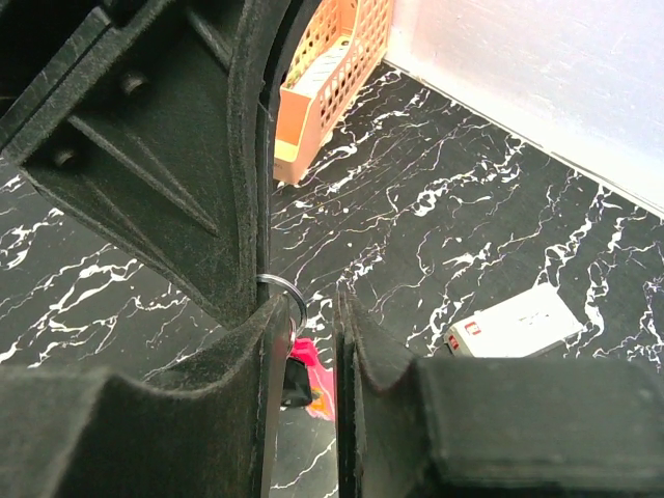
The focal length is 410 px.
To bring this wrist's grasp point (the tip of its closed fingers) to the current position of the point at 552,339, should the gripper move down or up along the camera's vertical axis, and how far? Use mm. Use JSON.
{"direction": "down", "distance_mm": 63}

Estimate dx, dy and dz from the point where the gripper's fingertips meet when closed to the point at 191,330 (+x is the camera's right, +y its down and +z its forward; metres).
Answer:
(-0.136, 0.062, 0.265)

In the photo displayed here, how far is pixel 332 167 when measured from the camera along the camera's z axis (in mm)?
527

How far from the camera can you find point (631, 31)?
1.396ft

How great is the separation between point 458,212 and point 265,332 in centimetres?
42.9

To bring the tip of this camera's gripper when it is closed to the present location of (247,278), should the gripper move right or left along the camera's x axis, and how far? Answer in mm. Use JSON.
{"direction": "left", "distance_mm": 19}

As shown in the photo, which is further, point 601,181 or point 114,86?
point 601,181

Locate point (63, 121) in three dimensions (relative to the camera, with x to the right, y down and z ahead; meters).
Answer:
(-0.067, -0.033, 0.101)

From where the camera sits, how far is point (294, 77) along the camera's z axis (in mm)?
578

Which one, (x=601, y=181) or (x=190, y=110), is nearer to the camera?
(x=190, y=110)

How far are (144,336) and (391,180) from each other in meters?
0.34

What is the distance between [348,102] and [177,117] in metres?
0.51

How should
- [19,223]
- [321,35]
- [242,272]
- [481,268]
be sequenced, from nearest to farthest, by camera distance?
[242,272], [481,268], [19,223], [321,35]

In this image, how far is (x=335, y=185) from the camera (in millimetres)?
512

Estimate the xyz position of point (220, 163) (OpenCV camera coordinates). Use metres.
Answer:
(-0.032, -0.025, 0.115)

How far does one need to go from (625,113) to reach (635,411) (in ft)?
1.88

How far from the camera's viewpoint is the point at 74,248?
0.47 m

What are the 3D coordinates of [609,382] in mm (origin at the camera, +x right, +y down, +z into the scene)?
(23, 11, 34)

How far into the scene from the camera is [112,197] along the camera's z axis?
12.0cm

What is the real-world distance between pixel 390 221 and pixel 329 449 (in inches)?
10.05

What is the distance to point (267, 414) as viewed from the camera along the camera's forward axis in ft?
0.30

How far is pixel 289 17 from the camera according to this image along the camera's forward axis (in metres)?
0.10

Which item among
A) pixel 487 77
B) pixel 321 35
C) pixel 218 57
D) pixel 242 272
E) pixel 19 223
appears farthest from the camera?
pixel 321 35

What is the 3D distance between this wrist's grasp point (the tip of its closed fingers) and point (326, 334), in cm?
27.0

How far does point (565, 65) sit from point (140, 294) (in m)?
0.56

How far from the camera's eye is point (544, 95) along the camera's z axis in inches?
20.74

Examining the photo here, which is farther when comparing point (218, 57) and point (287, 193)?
point (287, 193)
